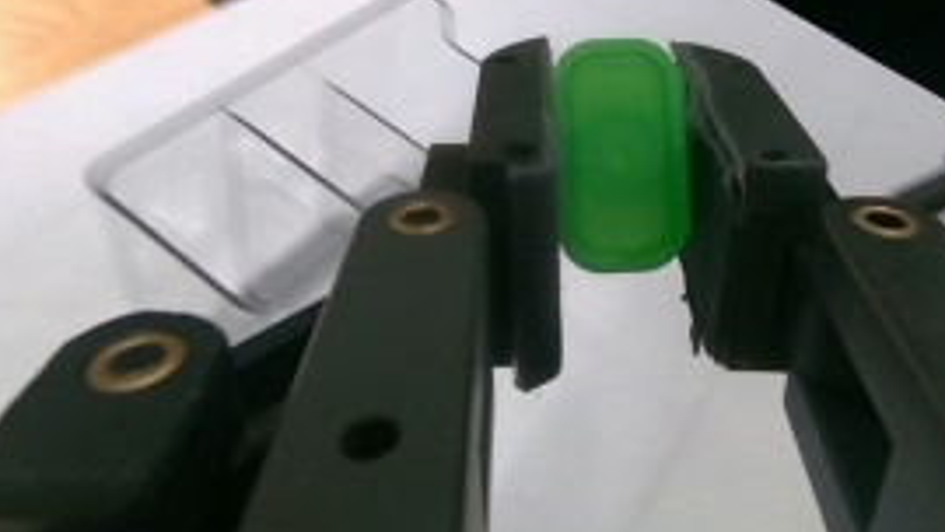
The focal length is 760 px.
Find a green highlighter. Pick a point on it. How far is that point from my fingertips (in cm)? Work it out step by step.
Where the fingertips would meet: pixel (593, 146), depth ≈ 10.8 cm
Green highlighter: pixel (617, 82), depth ≈ 10.3 cm
Ahead = object depth − fingertip depth = 10.3 − 10.8 = -0.5 cm
Right of the fingertips ≈ 0.3 cm
Down from the fingertips ≈ -0.8 cm
Straight-line distance = √(ahead² + right² + down²) = √((-0.5)² + 0.3² + (-0.8)²) = 1.0 cm
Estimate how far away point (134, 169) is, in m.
0.28
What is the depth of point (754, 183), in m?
0.09
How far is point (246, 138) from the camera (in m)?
0.30
